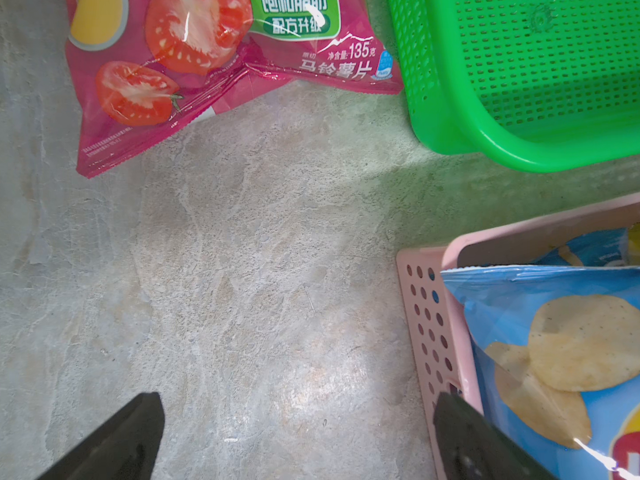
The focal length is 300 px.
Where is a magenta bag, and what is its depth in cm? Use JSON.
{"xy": [208, 40], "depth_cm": 14.9}
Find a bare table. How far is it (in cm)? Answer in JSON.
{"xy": [208, 279], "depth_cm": 22.6}
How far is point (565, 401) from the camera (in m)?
0.14
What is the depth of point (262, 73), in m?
0.19
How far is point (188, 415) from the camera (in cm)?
22.1
